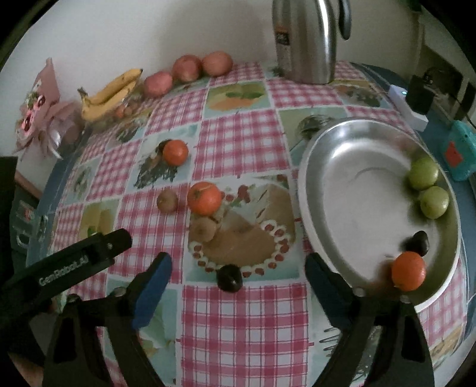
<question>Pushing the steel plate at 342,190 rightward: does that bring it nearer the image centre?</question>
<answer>no</answer>
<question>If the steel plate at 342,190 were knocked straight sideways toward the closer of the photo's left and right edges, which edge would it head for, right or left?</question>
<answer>right</answer>
